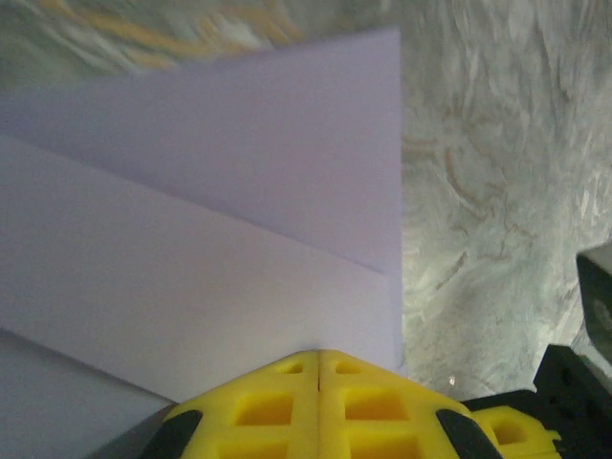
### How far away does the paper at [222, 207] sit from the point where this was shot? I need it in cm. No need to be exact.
6 centimeters.

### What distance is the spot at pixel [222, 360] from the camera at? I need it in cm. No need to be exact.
7 centimeters.

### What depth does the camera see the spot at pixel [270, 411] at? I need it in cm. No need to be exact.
7 centimeters.

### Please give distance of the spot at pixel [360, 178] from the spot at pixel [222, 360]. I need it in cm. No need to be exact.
5 centimeters.

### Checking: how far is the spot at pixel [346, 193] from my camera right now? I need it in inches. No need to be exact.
3 inches.

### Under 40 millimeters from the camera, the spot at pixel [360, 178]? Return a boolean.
False

